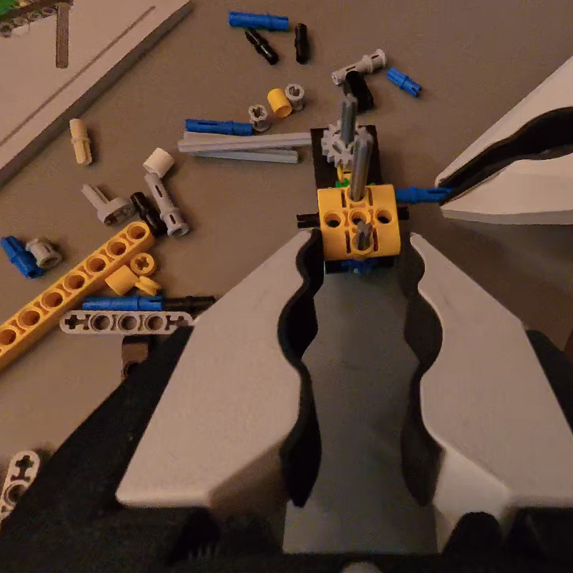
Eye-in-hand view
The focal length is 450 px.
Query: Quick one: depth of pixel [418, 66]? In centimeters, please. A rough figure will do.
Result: 19 cm
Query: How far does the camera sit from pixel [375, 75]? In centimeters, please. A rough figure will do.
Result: 19 cm
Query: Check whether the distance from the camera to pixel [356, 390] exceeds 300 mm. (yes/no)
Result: no
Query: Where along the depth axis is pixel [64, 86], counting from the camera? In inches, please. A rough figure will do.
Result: 7 in
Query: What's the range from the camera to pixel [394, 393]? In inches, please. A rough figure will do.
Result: 6 in
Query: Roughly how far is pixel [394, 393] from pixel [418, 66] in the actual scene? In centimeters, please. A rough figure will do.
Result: 14 cm
